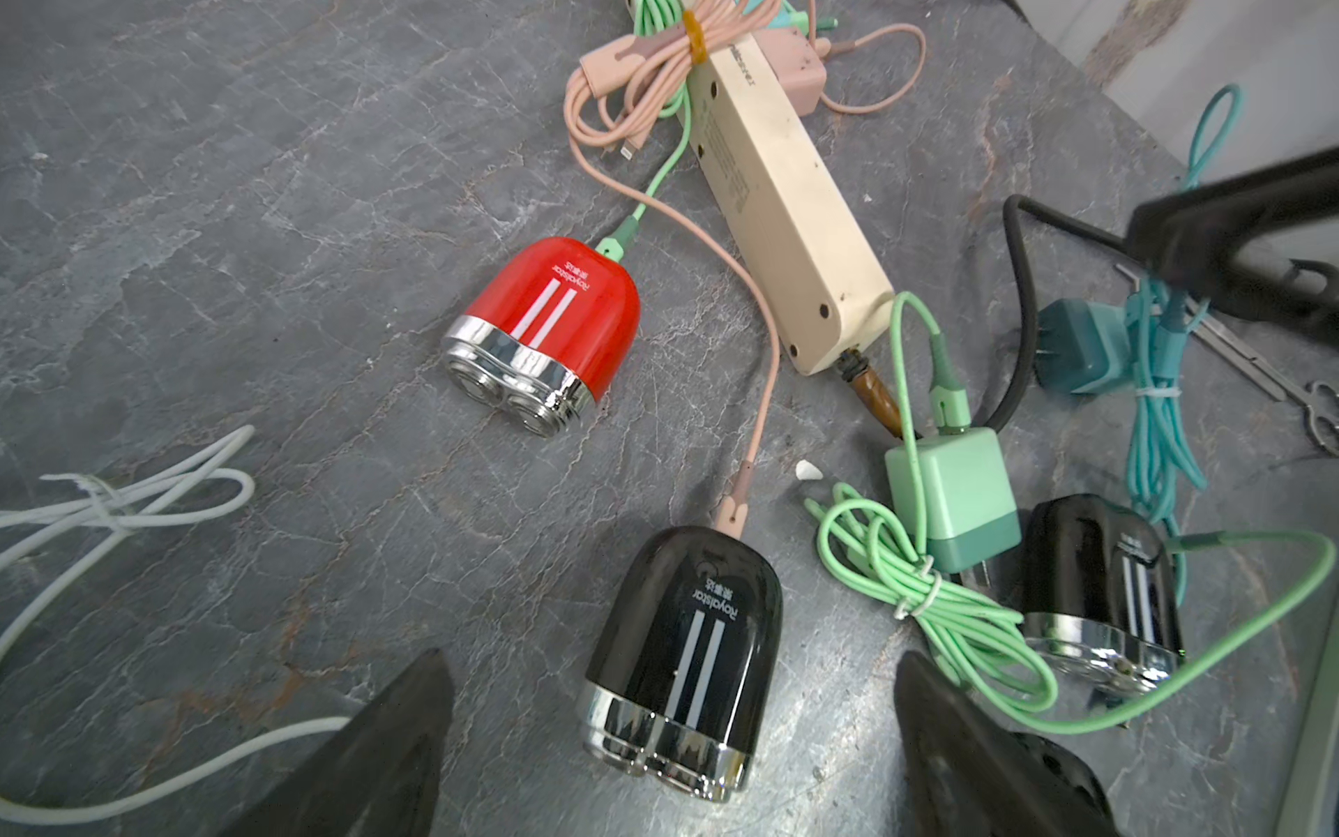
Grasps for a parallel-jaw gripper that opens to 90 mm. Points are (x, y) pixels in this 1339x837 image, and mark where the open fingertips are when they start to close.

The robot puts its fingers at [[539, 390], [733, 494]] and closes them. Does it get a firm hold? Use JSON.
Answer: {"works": false, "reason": "finger_hits_object"}

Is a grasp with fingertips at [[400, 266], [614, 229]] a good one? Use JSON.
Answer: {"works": false, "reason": "misses"}

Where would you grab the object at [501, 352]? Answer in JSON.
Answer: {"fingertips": [[461, 296], [648, 400]]}

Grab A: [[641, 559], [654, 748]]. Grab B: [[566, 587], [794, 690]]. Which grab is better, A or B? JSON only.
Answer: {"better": "B", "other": "too_narrow"}

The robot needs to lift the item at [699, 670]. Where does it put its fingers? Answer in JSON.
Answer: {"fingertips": [[580, 591], [780, 695]]}

